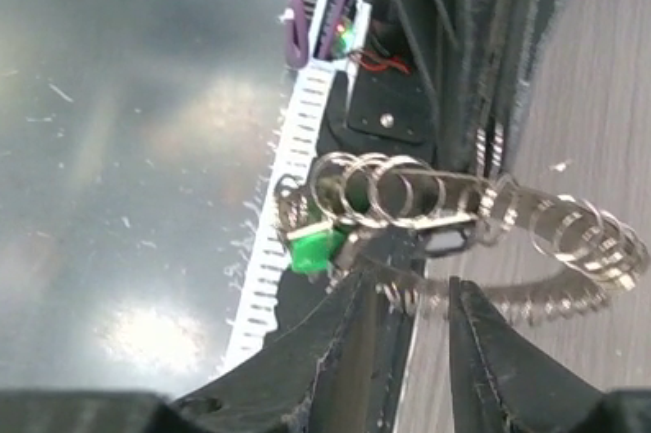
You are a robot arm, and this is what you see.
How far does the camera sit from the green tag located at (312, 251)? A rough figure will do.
about 22 centimetres
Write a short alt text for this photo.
Gripper above a loop of metal rings
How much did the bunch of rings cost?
The photo can't show the price.
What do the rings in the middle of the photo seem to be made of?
They seem to be made of shiny, silvery metal.
